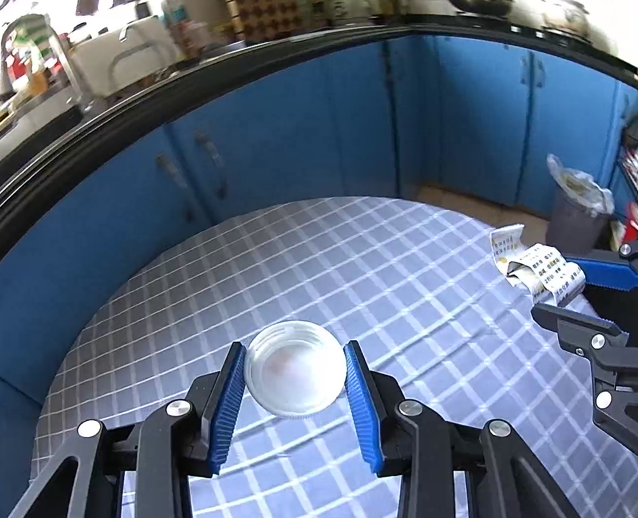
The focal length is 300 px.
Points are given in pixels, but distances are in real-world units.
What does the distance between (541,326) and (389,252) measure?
0.571 feet

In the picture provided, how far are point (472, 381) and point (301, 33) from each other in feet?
4.053

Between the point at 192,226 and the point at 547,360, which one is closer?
the point at 547,360

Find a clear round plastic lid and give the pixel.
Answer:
[293,365]

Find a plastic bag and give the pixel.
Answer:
(581, 186)

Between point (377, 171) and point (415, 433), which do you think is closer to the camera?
point (415, 433)

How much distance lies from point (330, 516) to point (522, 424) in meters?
0.144

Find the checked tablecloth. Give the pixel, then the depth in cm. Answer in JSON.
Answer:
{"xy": [345, 268], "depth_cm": 28.8}

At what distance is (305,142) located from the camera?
1.869 feet

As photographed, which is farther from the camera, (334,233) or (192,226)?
(192,226)

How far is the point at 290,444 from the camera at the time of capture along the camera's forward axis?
17.8cm

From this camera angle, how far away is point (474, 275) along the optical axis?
0.256 meters

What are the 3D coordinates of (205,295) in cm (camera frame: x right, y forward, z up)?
(-11.4, 29.1, -3.6)

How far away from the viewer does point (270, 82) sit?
445 millimetres

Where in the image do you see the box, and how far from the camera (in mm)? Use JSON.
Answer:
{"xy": [537, 268], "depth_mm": 131}

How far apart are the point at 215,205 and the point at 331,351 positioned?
372mm

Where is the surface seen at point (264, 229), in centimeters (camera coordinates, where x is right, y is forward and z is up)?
(-6.3, 35.1, 3.5)

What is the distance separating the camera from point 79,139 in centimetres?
24.7

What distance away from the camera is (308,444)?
0.177 metres

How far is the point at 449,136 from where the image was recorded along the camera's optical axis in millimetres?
1167

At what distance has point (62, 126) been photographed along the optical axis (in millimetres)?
520
